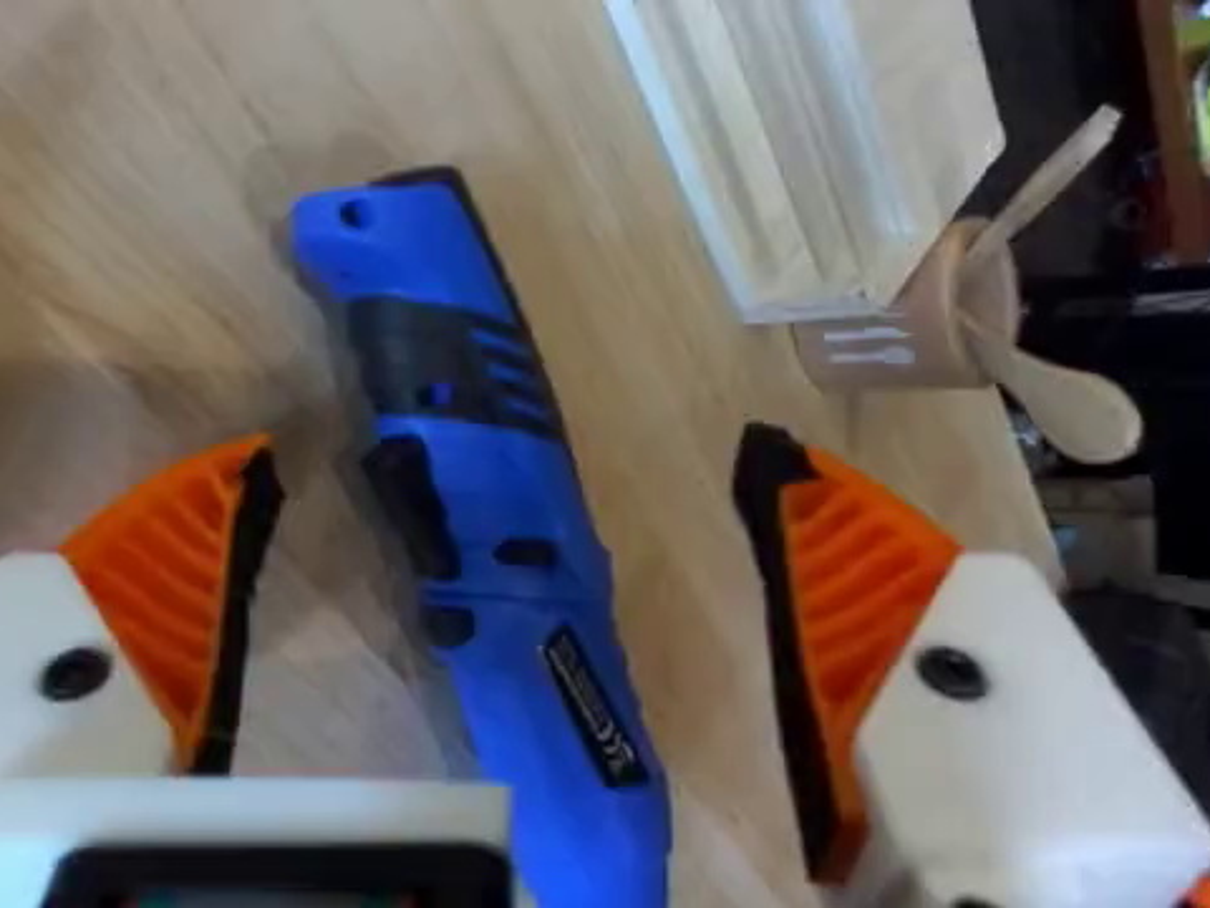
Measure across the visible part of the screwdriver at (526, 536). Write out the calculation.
Physical span ≈ 4.2 cm
Opposite edges: (414, 575), (589, 515)
Span in pixels = √((589 − 414)² + (575 − 515)²) = 185 px
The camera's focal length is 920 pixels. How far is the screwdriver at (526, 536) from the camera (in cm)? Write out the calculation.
Depth = focal length × physical span ÷ span in pixels = 920 × 4.2 ÷ 185 = 20.9 cm
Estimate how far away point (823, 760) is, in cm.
11.6
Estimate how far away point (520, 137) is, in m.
0.263
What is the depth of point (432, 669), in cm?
24.0
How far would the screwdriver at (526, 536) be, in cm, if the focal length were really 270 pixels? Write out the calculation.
Depth = focal length × physical span ÷ span in pixels = 270 × 4.2 ÷ 185 = 6.1 cm
